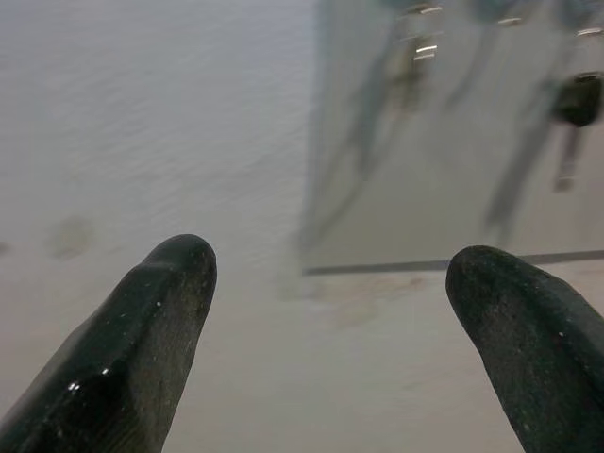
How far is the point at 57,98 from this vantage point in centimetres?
18.9

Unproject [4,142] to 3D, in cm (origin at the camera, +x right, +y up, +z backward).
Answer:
(-15.1, 4.1, -19.0)

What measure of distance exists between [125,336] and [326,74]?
0.622 feet

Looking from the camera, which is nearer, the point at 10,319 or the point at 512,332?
the point at 512,332

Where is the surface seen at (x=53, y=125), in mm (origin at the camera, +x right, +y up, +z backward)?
(-128, 51, -193)

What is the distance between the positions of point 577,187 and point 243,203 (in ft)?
0.818

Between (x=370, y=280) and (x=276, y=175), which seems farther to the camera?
(x=370, y=280)

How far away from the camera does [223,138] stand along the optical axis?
21.5 centimetres

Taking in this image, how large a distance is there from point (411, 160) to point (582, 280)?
8.44 inches

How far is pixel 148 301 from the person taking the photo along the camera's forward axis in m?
0.068

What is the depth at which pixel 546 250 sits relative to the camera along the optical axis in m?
0.304

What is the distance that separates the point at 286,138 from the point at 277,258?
0.254 feet

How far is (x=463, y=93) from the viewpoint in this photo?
0.773 ft

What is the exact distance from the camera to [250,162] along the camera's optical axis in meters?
0.224

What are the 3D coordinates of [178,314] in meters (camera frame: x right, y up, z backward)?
(-0.025, -0.018, -0.076)

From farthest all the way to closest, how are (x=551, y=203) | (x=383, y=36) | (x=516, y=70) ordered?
(x=551, y=203), (x=516, y=70), (x=383, y=36)

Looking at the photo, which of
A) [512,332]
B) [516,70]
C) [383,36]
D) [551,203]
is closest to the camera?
[512,332]

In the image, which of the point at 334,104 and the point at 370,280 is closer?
the point at 334,104

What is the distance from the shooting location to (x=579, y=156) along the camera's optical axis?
0.277 meters

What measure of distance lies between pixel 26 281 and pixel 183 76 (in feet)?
0.481

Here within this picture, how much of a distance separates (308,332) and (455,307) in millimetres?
192

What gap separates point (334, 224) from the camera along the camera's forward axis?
0.249m

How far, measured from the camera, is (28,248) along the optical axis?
211 mm
